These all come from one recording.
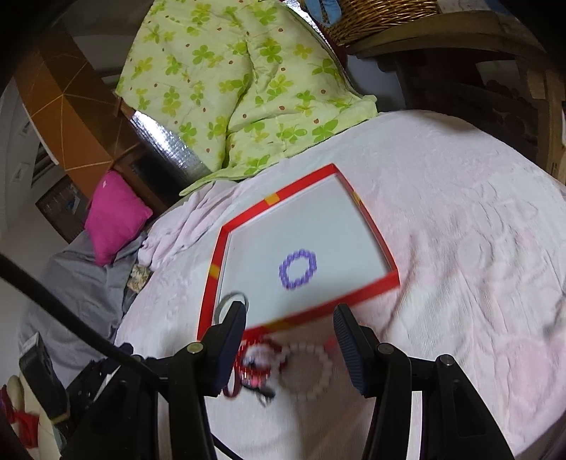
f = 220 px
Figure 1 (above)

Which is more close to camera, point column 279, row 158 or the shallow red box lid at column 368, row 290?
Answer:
The shallow red box lid at column 368, row 290
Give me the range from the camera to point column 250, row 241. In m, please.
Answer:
0.403 meters
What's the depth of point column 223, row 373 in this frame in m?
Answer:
0.074 meters
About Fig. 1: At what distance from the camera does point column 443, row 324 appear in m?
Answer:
0.152 meters
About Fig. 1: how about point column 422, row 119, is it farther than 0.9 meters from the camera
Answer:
Nope
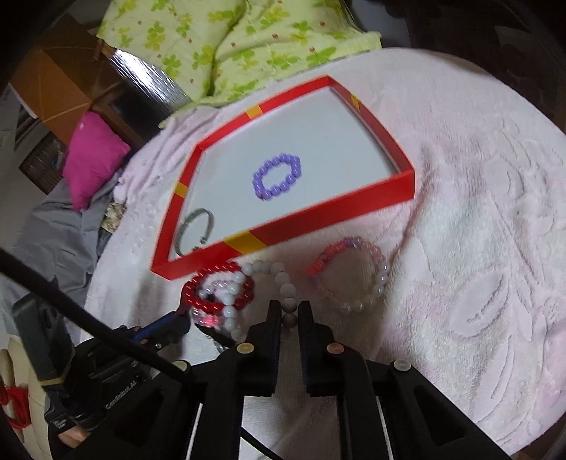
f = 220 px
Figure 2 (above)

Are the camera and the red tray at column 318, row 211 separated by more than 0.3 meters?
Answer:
Nope
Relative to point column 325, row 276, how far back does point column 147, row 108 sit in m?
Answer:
0.615 meters
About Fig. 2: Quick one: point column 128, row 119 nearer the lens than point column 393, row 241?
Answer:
Nope
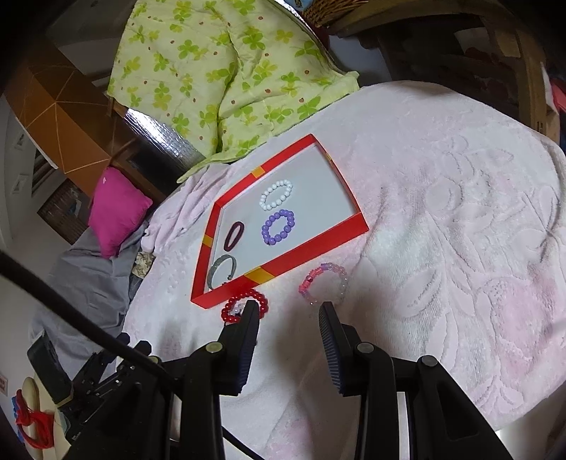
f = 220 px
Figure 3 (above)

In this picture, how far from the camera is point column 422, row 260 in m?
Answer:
0.169 meters
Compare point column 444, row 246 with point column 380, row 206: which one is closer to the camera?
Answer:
Point column 444, row 246
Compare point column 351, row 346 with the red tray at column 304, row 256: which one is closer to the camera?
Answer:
Point column 351, row 346
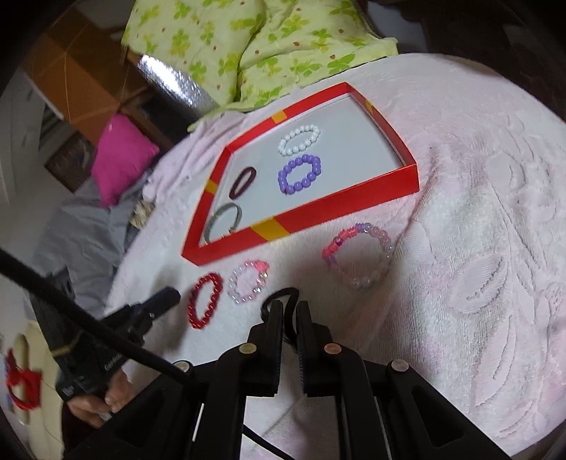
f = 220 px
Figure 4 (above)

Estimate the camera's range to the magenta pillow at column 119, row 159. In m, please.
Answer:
0.670 meters
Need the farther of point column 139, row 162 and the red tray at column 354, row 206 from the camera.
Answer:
Point column 139, row 162
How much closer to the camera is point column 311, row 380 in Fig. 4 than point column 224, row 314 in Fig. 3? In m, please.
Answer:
0.193 meters
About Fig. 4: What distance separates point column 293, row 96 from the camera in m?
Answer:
0.478 meters
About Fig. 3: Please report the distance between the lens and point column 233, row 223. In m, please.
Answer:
0.389 meters
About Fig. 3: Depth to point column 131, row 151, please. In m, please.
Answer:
0.862 meters
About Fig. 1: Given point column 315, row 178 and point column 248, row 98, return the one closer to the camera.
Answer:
Point column 315, row 178
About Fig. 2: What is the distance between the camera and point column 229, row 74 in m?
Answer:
0.581 meters
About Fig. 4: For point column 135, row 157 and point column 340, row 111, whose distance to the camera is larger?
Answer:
Point column 135, row 157
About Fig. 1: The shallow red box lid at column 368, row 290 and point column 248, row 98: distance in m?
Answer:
0.882 meters
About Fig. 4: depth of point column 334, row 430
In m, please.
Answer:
0.102 meters
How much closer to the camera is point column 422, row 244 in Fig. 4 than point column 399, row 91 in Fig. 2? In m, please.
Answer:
0.087 meters
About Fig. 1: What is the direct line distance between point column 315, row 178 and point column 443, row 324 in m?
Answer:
0.328 meters
